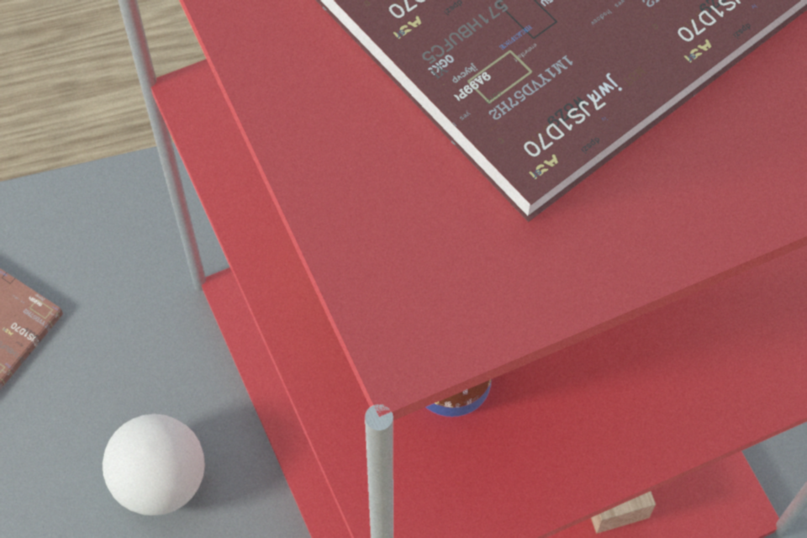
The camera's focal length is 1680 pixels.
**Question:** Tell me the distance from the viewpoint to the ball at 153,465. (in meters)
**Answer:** 1.158 m

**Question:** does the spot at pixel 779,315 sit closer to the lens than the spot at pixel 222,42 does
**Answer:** No

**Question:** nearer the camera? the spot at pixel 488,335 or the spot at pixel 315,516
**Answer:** The spot at pixel 488,335

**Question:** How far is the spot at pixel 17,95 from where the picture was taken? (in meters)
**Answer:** 2.324 m

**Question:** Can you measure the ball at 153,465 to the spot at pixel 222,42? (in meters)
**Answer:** 0.532 m

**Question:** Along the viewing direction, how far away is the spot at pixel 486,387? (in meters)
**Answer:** 0.914 m

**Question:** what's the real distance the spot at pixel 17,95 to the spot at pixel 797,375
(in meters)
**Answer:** 1.605 m

